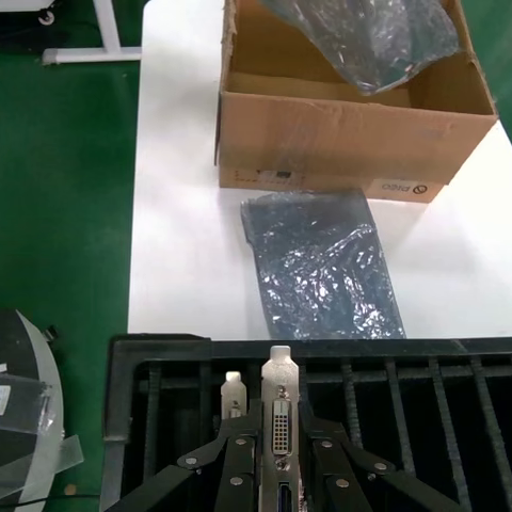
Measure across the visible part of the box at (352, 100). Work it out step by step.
Real size ≈ 31.3 cm
Endpoints: (220, 100), (492, 100)
Apparent size = 492 - 220 = 272 px
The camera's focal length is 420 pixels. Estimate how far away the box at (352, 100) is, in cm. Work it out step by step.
Distance = focal length × real size / apparent size = 420 × 31.3 / 272 = 48.3 cm
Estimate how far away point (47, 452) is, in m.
0.823
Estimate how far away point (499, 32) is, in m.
2.076
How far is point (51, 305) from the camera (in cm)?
115.8
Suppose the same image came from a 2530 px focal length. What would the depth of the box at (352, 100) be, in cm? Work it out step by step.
Distance = focal length × real size / apparent size = 2530 × 31.3 / 272 = 291.1 cm
